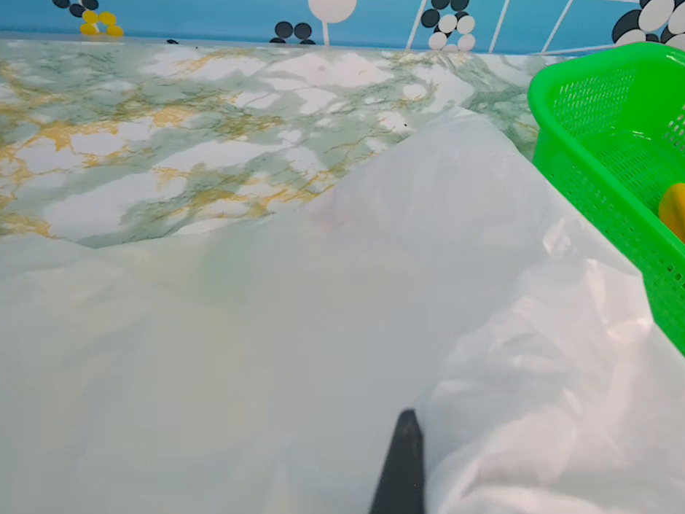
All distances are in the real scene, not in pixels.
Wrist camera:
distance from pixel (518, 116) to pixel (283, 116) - 0.26 m
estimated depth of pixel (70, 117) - 0.44 m
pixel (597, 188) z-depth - 0.35 m
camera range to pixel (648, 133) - 0.50 m
